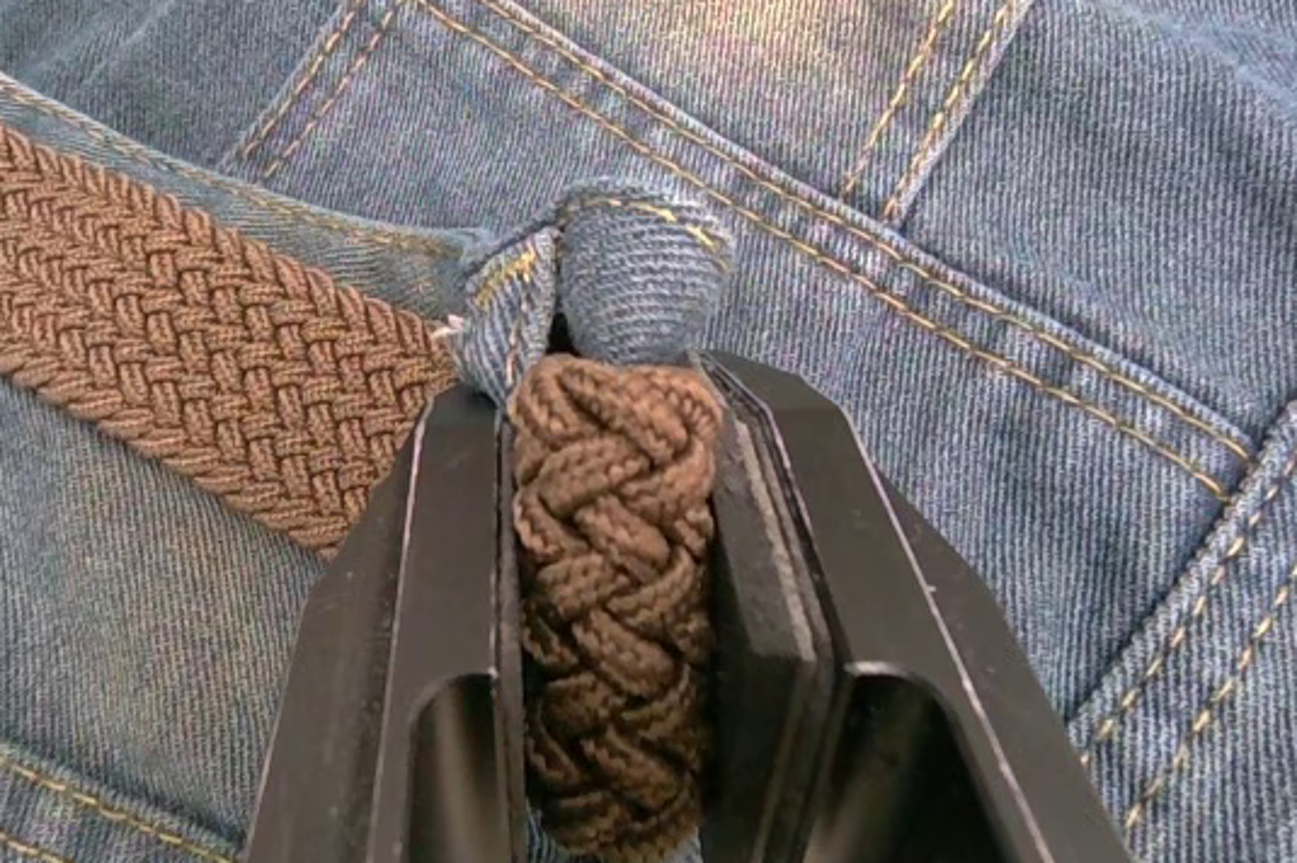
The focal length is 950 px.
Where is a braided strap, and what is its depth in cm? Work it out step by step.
Position in the image: (614, 442)
Endpoints: (615, 367), (615, 861)
Apparent size = 861 - 367 = 494 px
Real size: about 3.6 cm
Depth = focal length * real size / apparent size = 950 * 3.6 / 494 = 6.9 cm
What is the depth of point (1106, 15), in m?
0.114
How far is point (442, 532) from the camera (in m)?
0.064
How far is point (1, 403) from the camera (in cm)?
10.4
